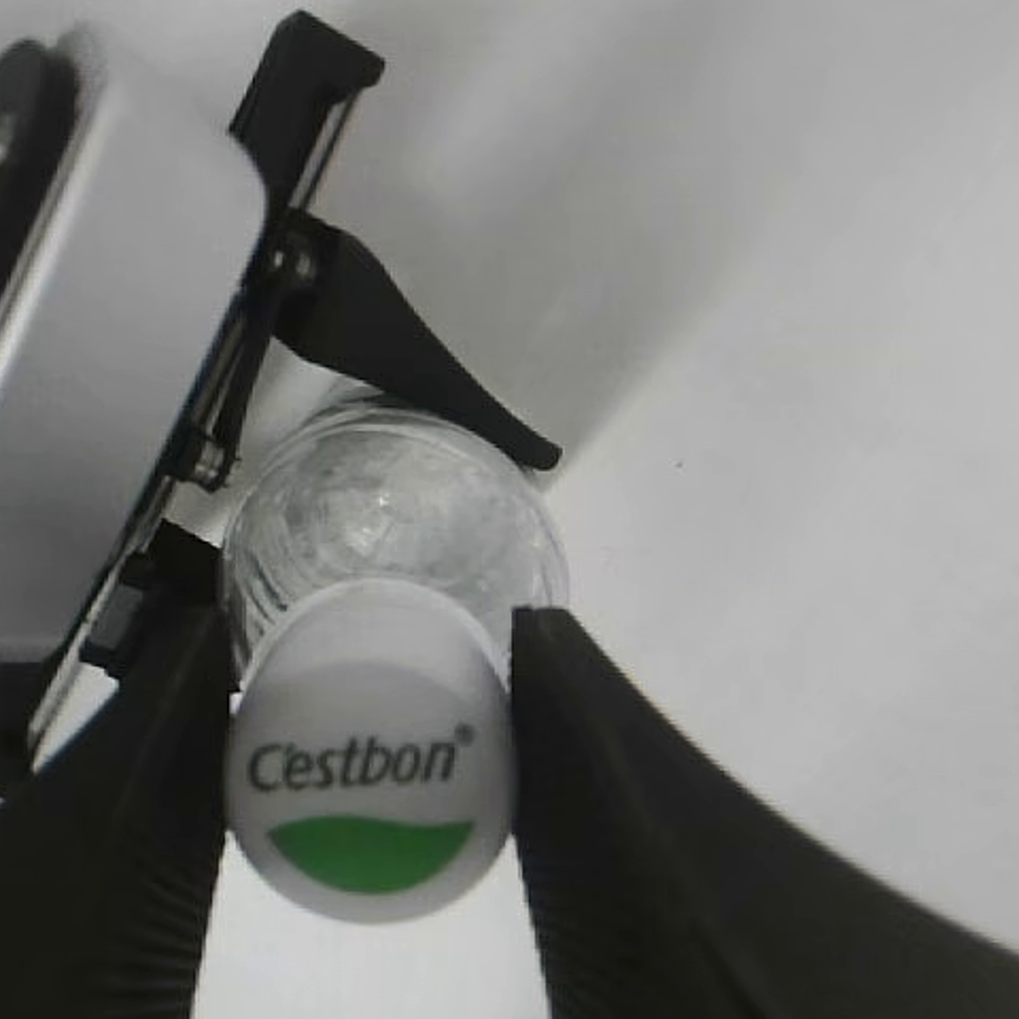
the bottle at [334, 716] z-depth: 10 centimeters
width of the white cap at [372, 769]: 3 centimeters
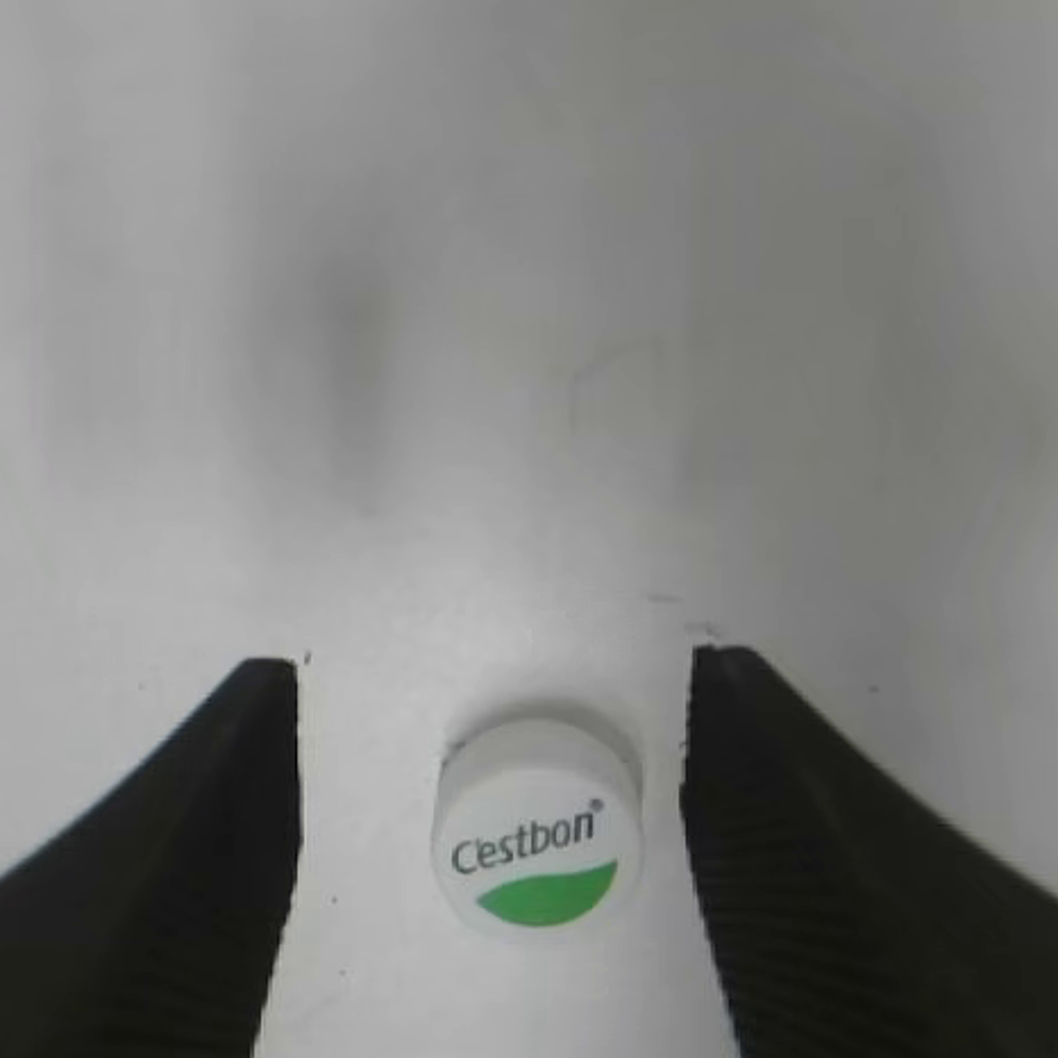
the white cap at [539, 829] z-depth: 15 centimeters
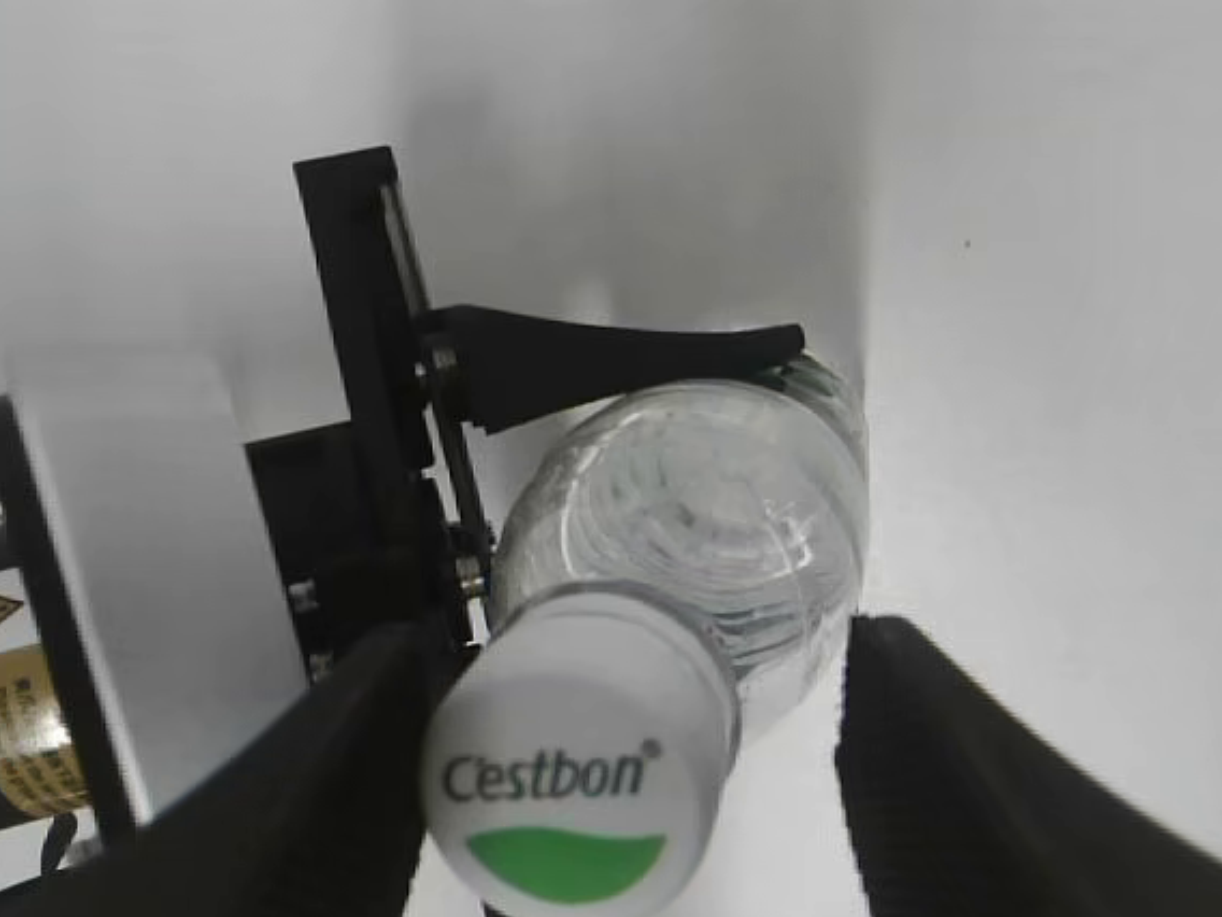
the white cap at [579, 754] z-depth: 11 centimeters
